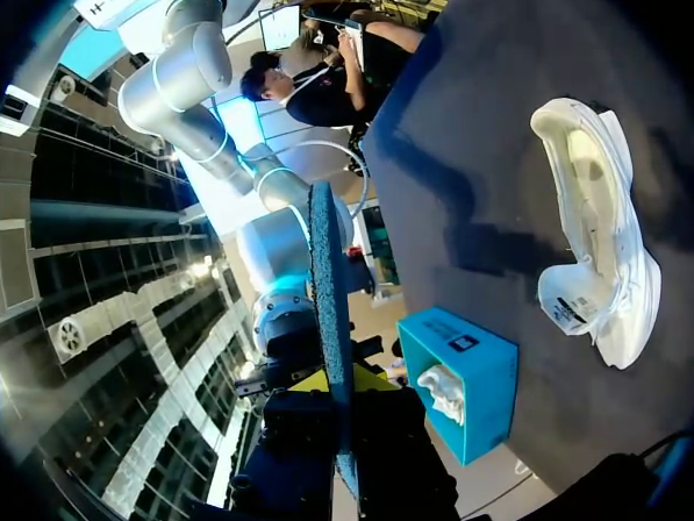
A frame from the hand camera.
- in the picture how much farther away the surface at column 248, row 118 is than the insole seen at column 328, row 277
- About 1.32m.
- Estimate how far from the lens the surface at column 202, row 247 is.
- About 5.54m.
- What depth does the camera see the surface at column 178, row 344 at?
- About 3.74m.
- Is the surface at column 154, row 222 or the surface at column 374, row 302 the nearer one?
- The surface at column 374, row 302.
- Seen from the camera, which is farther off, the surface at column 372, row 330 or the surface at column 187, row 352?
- The surface at column 187, row 352.
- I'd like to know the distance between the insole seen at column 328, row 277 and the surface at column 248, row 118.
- About 1.78m.
